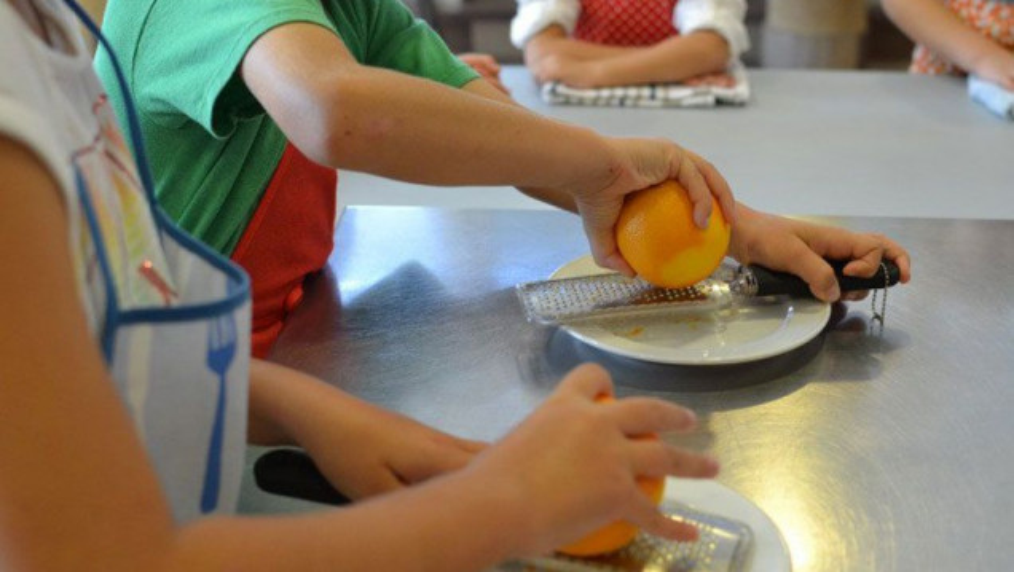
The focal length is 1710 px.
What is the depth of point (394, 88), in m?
1.082
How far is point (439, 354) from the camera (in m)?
1.208
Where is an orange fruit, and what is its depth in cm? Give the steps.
Position in the image: (617, 528)
Opposite edges: (593, 555), (657, 437)
Span in pixels = √((657 - 593)² + (555 - 437)²) = 134 px
True span ≈ 7.3 cm
Depth = focal length × true span / span in pixels = 1710 × 7.3 / 134 = 93.2 cm
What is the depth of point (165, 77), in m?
1.212
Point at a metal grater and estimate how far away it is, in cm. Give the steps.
Position in the image: (676, 298)
Opposite edges: (523, 305), (900, 276)
Span in pixels = √((900 - 523)² + (305 - 276)²) = 378 px
True span ≈ 27.2 cm
Depth = focal length × true span / span in pixels = 1710 × 27.2 / 378 = 123.0 cm
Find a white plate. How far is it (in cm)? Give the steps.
Position in the image: (703, 330)
Opposite edges: (566, 327), (818, 330)
Span in pixels = √((818 - 566)² + (330 - 327)²) = 252 px
True span ≈ 17.6 cm
Depth = focal length × true span / span in pixels = 1710 × 17.6 / 252 = 119.4 cm
